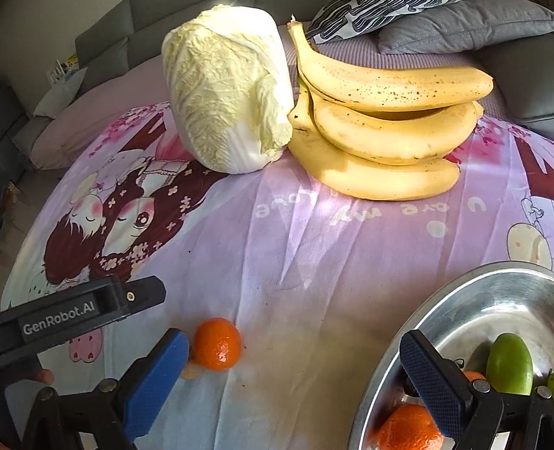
Depth of the surface at x=82, y=302 from the viewer? Measure in cm. Roughly is fine.
Answer: around 8 centimeters
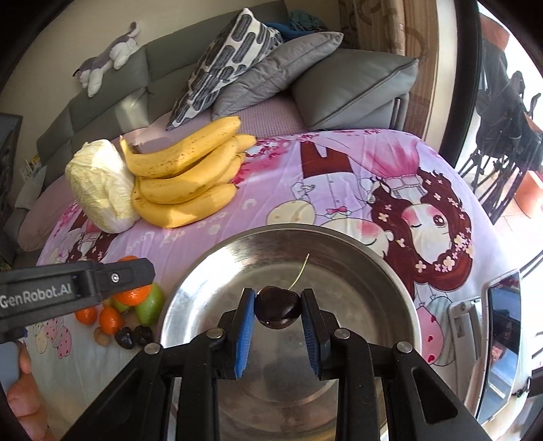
Depth of the surface at x=184, y=106 from the viewer? Measure in cm. Roughly is fine.
Answer: around 46 centimeters
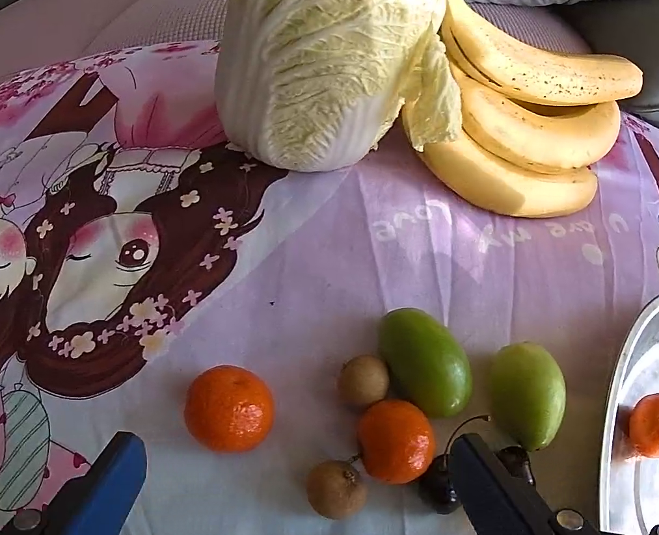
Depth of the surface at x=475, y=443 from the viewer? Measure in cm. Roughly is fine.
Answer: around 10 centimeters
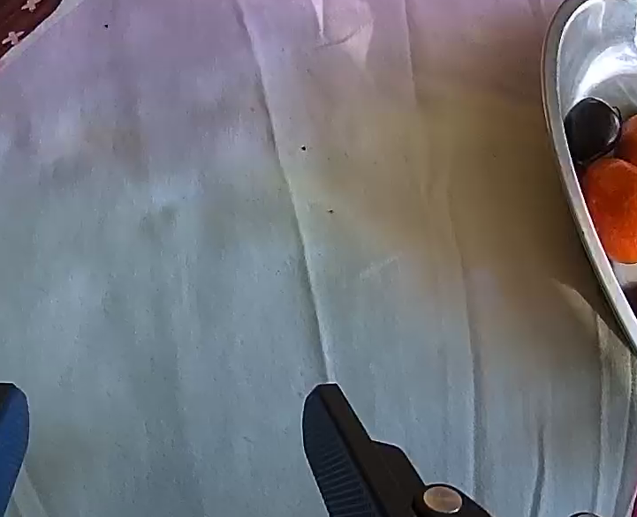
Depth of the surface at x=181, y=130 from the viewer? Measure in cm. Roughly is fine.
Answer: around 19 centimeters
